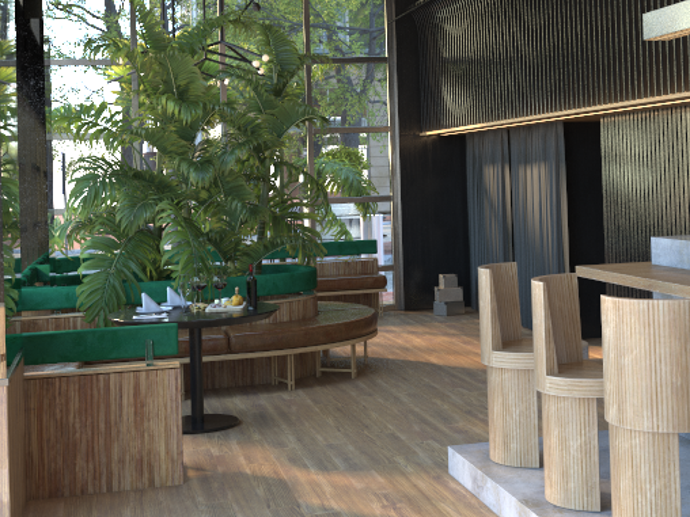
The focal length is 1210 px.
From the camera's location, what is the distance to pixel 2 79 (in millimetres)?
5501

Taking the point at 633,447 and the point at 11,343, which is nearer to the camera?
the point at 633,447

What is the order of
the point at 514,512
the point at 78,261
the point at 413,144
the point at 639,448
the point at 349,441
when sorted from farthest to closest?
the point at 413,144 → the point at 78,261 → the point at 349,441 → the point at 514,512 → the point at 639,448

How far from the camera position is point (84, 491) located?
654 cm

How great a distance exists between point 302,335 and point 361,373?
874 mm

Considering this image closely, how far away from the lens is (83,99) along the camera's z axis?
529 inches

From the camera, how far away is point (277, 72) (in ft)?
33.4

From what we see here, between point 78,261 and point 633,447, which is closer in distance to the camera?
point 633,447

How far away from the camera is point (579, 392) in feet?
16.7

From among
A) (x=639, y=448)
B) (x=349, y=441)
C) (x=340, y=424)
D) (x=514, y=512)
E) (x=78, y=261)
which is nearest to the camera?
(x=639, y=448)

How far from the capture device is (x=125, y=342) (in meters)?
6.56

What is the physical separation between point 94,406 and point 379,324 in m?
6.61

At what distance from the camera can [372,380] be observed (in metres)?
9.52

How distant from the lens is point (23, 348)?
21.1 ft

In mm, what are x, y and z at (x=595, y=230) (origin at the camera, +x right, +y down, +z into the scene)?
(2341, -262, 11145)

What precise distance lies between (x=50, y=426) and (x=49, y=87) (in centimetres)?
424

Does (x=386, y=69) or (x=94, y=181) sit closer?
(x=94, y=181)

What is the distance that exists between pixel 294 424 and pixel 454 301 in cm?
567

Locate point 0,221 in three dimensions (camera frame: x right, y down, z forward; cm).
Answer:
(-148, -17, 540)

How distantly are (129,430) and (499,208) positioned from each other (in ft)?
22.6

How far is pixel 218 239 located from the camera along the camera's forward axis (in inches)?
381

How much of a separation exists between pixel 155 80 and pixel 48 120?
0.92 meters

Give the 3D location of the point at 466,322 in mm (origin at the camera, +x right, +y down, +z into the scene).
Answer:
(1293, 669, 12809)
